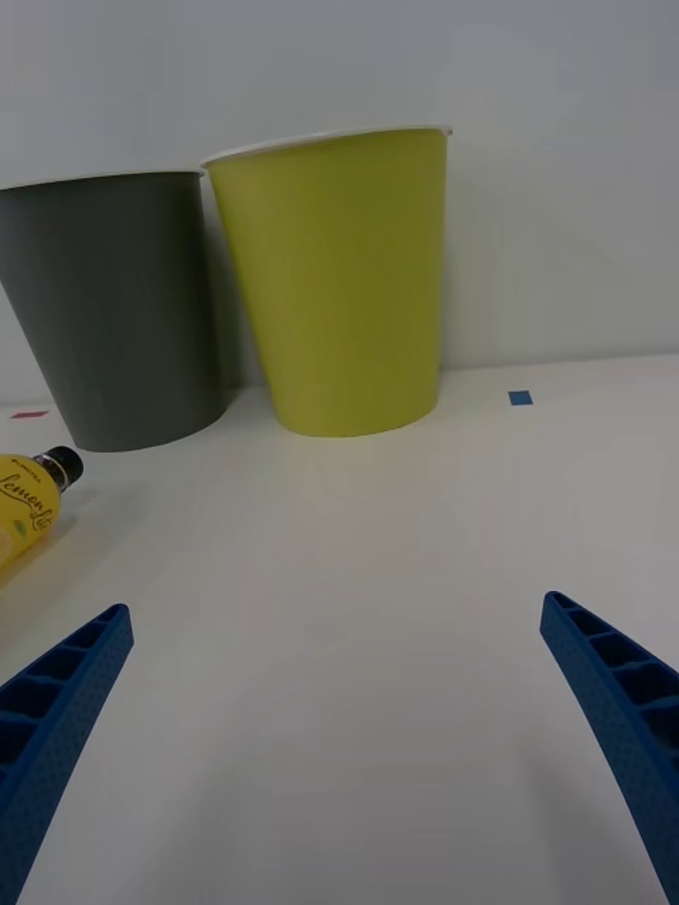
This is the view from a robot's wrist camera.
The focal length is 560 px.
Question: If the camera had to dodge the yellow-labelled plastic bottle seen at (24, 512), which way should it dodge, right or left?
Answer: Right

Question: To retreat from the yellow-labelled plastic bottle seen at (24, 512), should a gripper at the image's centre head left or right in the picture?
Answer: Right

